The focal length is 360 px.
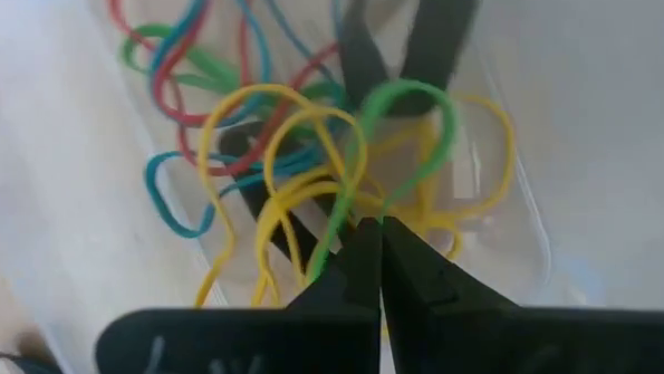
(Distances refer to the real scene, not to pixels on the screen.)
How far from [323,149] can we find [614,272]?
0.10 meters

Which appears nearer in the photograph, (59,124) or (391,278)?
(391,278)

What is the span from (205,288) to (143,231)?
32mm

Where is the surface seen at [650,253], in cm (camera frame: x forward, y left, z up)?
(11.2, -10.1, -2.1)

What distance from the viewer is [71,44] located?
127 millimetres

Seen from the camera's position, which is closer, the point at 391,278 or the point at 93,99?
the point at 391,278

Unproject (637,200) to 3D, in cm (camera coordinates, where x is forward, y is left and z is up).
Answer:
(11.0, -9.5, -0.4)

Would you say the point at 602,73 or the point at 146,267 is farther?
the point at 146,267

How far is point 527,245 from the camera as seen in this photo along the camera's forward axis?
117 millimetres

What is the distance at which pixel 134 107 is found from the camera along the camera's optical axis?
0.13 m

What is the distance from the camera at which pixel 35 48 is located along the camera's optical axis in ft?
0.42

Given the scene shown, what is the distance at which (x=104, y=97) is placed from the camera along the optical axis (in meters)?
0.13

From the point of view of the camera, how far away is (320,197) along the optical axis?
0.12 metres

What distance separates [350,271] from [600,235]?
9.2 cm

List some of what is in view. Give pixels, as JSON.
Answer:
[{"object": "thin green rubber band", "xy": [411, 116]}]

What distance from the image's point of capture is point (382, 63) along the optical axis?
0.369 ft

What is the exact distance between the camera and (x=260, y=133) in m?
0.12

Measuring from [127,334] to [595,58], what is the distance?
5.17 inches
